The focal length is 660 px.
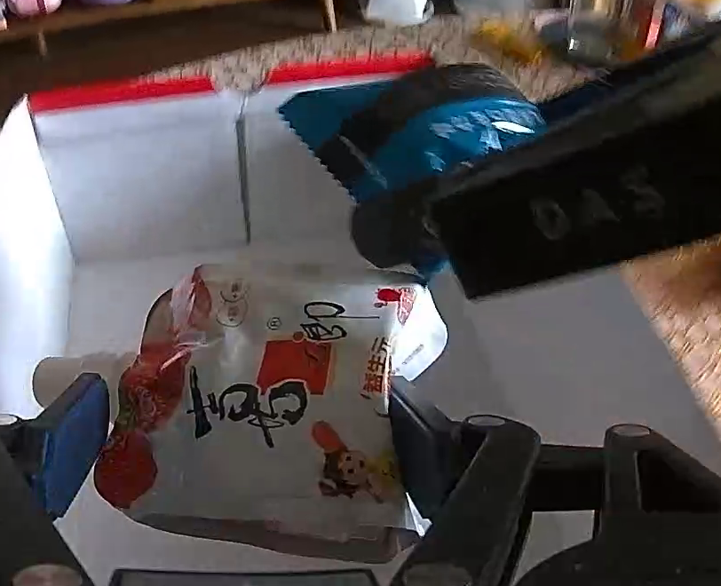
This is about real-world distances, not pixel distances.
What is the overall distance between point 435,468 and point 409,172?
0.259ft

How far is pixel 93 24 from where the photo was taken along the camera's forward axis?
5.121 feet

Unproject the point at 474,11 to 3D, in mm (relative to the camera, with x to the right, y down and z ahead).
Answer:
(335, -754, 1696)

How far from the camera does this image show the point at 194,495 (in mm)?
121

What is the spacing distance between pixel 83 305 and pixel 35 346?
7.0cm

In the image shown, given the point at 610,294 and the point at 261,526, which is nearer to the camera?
the point at 261,526

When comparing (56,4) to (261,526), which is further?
(56,4)

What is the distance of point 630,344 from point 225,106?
201 mm

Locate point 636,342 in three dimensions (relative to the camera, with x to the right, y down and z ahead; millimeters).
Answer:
(86, 16, 194)

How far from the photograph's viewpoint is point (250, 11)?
1.599 m

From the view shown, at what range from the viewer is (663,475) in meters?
0.088

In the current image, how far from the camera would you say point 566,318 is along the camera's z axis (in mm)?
235

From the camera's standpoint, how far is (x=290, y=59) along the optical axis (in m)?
0.515

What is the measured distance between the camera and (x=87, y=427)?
4.42 inches

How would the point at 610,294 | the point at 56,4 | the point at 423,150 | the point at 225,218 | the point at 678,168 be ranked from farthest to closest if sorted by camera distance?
the point at 56,4 → the point at 225,218 → the point at 610,294 → the point at 423,150 → the point at 678,168

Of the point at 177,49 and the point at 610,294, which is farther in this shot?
the point at 177,49

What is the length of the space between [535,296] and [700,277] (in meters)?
0.166

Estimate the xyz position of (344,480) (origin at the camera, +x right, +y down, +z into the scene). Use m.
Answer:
(-0.002, 0.035, 0.121)

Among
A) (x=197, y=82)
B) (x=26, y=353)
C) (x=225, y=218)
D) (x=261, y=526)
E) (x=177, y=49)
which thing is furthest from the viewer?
(x=177, y=49)

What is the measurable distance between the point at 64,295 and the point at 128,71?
1.273m

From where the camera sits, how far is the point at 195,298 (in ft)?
0.444

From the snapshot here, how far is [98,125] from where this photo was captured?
27.9cm
